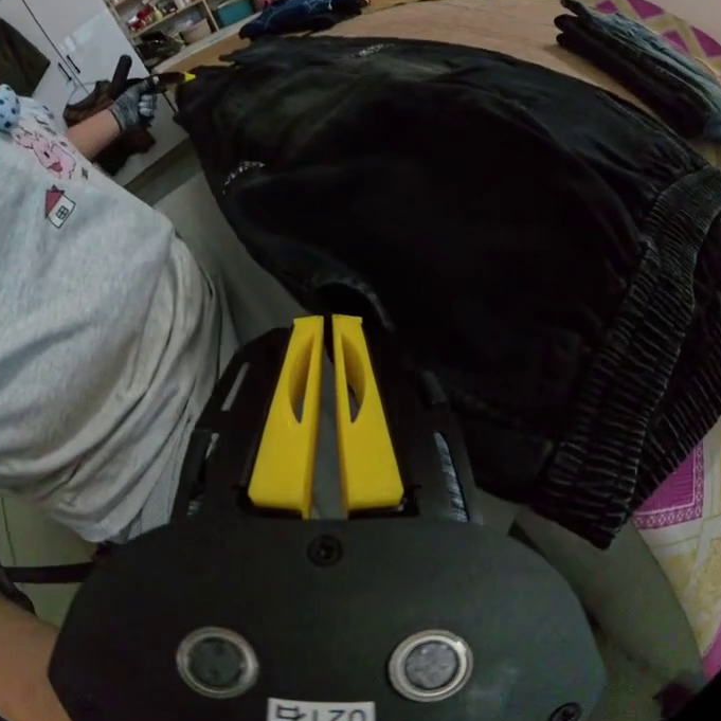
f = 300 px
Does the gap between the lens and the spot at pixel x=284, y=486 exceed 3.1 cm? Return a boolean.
true
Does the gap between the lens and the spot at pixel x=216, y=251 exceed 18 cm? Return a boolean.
true
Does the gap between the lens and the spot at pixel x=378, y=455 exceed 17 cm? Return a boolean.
false
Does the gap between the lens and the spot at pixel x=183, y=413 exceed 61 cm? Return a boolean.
false
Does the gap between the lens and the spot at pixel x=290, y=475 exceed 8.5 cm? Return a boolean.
false
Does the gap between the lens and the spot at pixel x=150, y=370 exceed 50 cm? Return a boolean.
false
